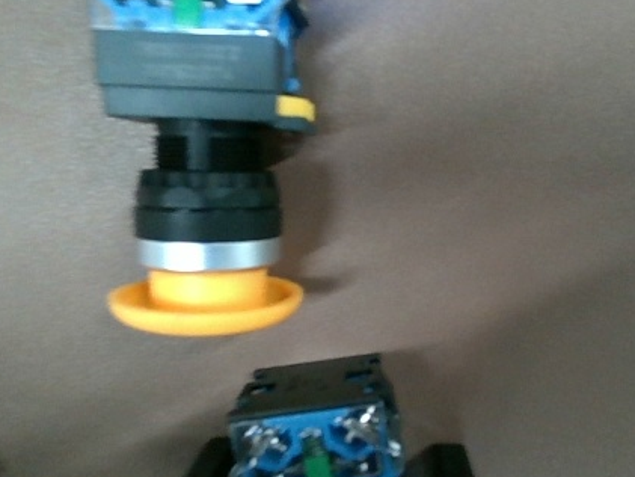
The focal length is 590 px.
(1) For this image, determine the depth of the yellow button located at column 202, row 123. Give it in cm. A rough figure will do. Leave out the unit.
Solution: 11
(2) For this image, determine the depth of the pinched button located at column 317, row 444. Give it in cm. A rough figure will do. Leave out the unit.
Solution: 12
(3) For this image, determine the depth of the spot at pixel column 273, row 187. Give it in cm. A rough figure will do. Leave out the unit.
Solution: 12
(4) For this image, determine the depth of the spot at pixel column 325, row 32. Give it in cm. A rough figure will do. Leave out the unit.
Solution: 13
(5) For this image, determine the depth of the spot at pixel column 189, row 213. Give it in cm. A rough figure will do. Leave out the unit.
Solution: 11
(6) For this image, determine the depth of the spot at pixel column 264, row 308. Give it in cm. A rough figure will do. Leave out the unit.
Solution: 12
